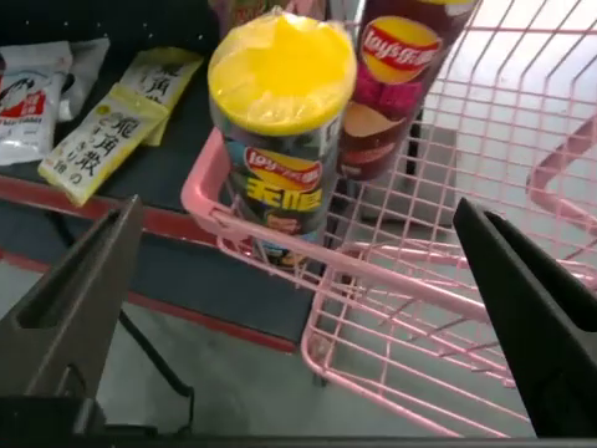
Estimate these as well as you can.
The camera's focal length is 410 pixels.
For this image, determine the depth of the spot at pixel (x=249, y=60). Measure in cm. Reply in plain English.
It's 18 cm away.
For this image, determine the depth of the spot at pixel (x=103, y=132). Measure in cm. Reply in plain English.
It's 58 cm away.
For this image, determine the depth of the spot at pixel (x=234, y=208). Measure in cm. Reply in plain English.
It's 27 cm away.
For this image, determine the depth of the spot at pixel (x=166, y=133). Measure in cm. Reply in plain English.
It's 59 cm away.
For this image, determine the depth of the spot at pixel (x=437, y=420). Measure in cm. Reply in plain English.
It's 84 cm away.
For this image, determine the depth of the spot at pixel (x=291, y=166). Measure in cm. Reply in plain English.
It's 21 cm away.
How far does the spot at pixel (x=365, y=385) lie from the point of view of this shot (cm)? Reply in plain English.
That's 83 cm.
